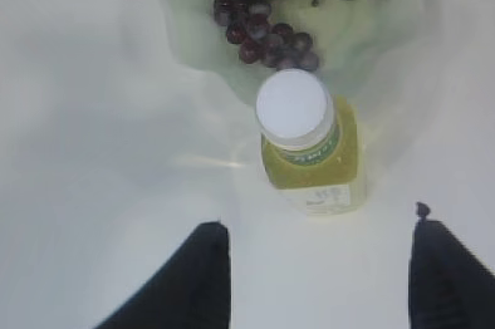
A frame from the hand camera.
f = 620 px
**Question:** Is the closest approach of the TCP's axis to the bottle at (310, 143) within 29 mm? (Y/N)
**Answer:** N

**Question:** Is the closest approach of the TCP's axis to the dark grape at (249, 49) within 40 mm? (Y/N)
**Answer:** N

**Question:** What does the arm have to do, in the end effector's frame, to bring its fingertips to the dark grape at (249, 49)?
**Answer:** left by 55 mm / down by 73 mm / forward by 409 mm

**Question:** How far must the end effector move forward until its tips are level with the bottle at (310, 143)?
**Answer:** approximately 194 mm

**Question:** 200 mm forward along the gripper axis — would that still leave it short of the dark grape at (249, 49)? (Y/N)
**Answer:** Y

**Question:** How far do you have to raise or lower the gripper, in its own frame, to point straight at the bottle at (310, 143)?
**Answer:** down by 63 mm

